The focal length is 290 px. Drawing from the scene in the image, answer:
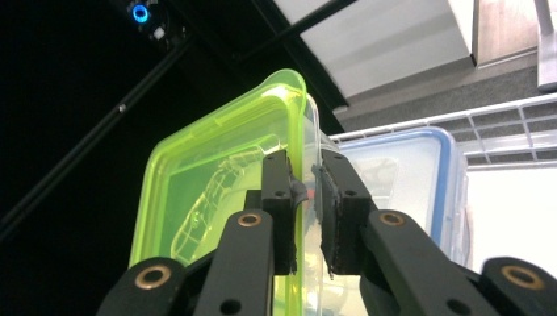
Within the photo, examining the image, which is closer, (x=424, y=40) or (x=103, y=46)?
(x=103, y=46)

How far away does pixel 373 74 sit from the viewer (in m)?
1.747

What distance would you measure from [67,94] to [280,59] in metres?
0.884

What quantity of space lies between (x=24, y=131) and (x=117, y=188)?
317 mm

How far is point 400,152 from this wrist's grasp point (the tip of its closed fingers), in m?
0.089

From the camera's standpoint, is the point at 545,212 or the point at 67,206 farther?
the point at 67,206

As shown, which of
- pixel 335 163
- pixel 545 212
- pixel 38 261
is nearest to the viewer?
pixel 335 163

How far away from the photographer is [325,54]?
176.4 centimetres

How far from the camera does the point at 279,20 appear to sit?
1.290 metres

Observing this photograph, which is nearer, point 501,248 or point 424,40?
point 501,248

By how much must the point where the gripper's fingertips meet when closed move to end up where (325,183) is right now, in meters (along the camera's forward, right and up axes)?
(-0.023, 0.006, -0.002)

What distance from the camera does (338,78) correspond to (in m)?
1.860

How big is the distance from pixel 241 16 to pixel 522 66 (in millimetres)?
1288

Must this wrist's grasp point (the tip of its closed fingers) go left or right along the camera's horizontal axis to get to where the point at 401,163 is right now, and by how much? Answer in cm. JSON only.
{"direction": "right", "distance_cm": 6.3}

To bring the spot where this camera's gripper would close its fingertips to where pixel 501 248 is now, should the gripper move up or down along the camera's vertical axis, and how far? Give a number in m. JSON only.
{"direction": "down", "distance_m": 0.046}

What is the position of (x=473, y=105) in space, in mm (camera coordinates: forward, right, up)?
(1313, 906, 239)

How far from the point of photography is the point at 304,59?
1.572m

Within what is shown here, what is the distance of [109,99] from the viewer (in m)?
1.011

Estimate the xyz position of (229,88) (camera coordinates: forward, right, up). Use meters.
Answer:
(1.367, -0.233, 0.328)

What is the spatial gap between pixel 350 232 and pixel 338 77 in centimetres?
189.5

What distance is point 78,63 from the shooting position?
0.949m

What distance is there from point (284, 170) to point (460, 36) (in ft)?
5.639

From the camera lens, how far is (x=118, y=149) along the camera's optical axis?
102.8 centimetres

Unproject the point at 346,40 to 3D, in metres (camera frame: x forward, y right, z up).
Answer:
(1.647, 0.394, 0.678)

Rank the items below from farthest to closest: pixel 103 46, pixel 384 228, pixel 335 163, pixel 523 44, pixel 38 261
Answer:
pixel 523 44 → pixel 103 46 → pixel 38 261 → pixel 335 163 → pixel 384 228

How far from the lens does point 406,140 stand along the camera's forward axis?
175 millimetres

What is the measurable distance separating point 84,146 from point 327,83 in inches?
52.88
